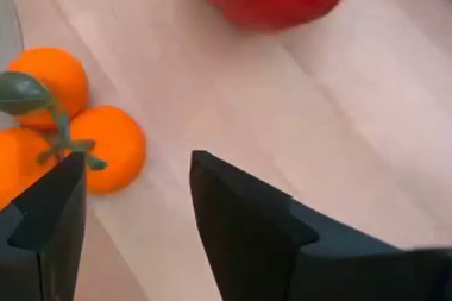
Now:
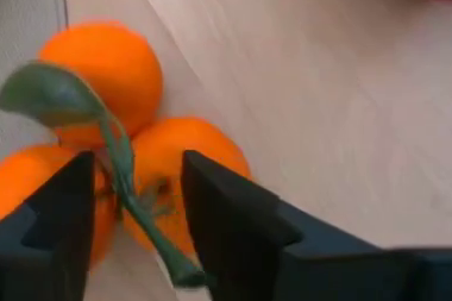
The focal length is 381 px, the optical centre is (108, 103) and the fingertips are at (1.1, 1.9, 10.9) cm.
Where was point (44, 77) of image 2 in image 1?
[13, 79]
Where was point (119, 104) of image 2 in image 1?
[61, 93]
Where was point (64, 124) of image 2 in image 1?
[25, 112]
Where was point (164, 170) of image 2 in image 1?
[94, 138]
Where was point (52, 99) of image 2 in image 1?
[19, 92]
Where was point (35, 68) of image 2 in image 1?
[6, 74]
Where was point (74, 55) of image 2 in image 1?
[30, 66]
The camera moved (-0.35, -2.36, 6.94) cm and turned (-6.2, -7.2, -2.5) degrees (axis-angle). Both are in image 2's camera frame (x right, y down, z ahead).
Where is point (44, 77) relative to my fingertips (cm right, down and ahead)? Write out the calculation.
In image 1: (13, 79)
Lens distortion: small
With the camera's turn undone = (13, 79) rotated by (6.2, 7.2, 2.5) degrees = (64, 35)
Disparity in y = 35 - 77 = -42 px
Pixels from centre = 35 - 103 = -68 px
Depth = (focal length * move down - pixels from centre * move ahead) / disparity = (381 * (-2.36) - (-68) * 6.94) / (-42) = (-899.16 - (-471.92)) / (-42) = -427.24 / (-42) = 10.2 cm
Right of the camera = (x - centre x) * depth / focal length = (44 - 108) * 10.2 / 381 = -1.7 cm
Down from the camera = (y - centre y) * depth / focal length = (77 - 103) * 10.2 / 381 = -0.7 cm
From the fingertips = (right, down, depth) - fingertips = (-1.7, -0.7, 10.2) - (1.1, 1.9, 10.9) = (-2.8, -2.6, -0.7) cm
If I closed now, would that point be between the fingertips? no
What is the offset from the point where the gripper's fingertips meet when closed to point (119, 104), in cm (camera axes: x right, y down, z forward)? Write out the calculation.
In image 1: (61, 93)
Lens distortion: small
With the camera's turn undone = (61, 93) rotated by (6.2, 7.2, 2.5) degrees = (110, 51)
Disparity in y = 51 - 104 = -53 px
Pixels from centre = 51 - 103 = -52 px
Depth = (focal length * move down - pixels from centre * move ahead) / disparity = (381 * (-2.36) - (-52) * 6.94) / (-53) = (-899.16 - (-360.88)) / (-53) = -538.28 / (-53) = 10.2 cm
Right of the camera = (x - centre x) * depth / focal length = (119 - 108) * 10.2 / 381 = 0.3 cm
Down from the camera = (y - centre y) * depth / focal length = (104 - 103) * 10.2 / 381 = 0.0 cm
From the fingertips = (right, down, depth) - fingertips = (0.3, 0.0, 10.2) - (1.1, 1.9, 10.9) = (-0.8, -1.9, -0.7) cm
If I closed now, would that point be between the fingertips? no
